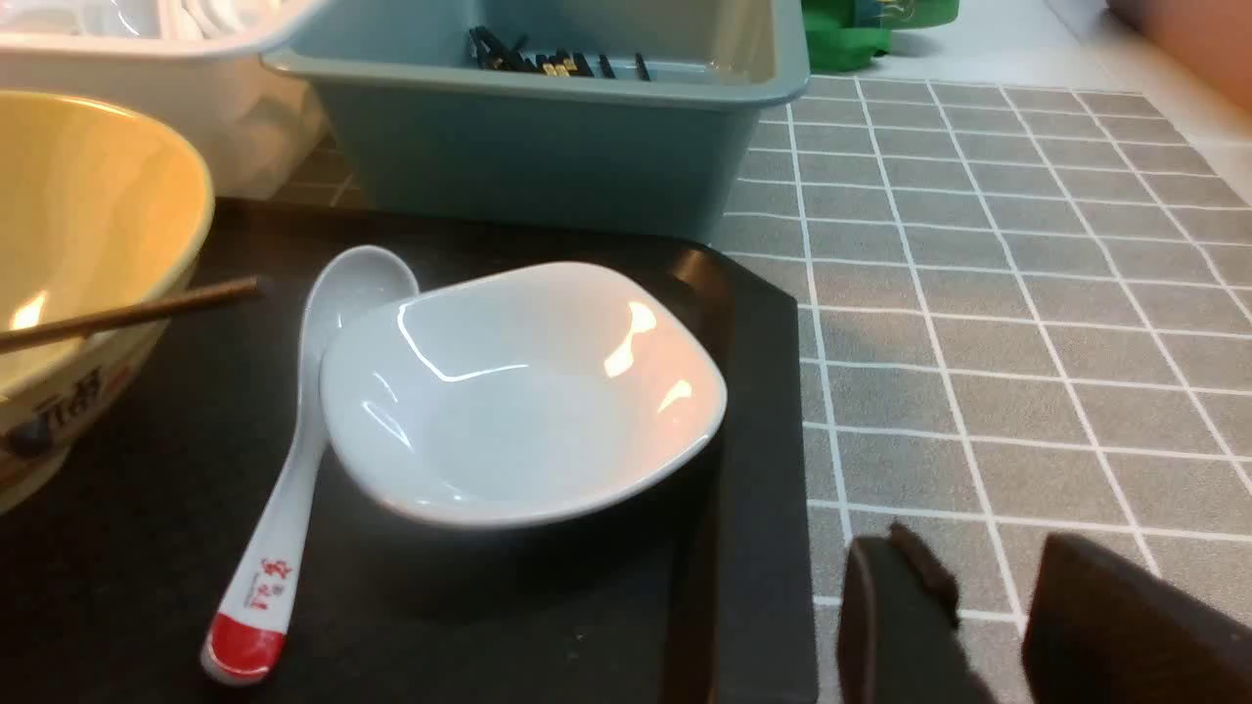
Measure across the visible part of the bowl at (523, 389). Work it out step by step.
Actual size ≈ 12.6 cm
Edges: (331, 445), (707, 354)
Apparent size = √((707 − 331)² + (445 − 354)²) = 387 px
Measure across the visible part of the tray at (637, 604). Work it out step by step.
Actual size ≈ 24.9 cm
Edges: (75, 451), (801, 454)
Apparent size = √((801 − 75)² + (454 − 451)²) = 726 px
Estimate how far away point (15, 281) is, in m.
0.34
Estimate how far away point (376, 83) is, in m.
0.36
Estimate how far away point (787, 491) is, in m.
0.27
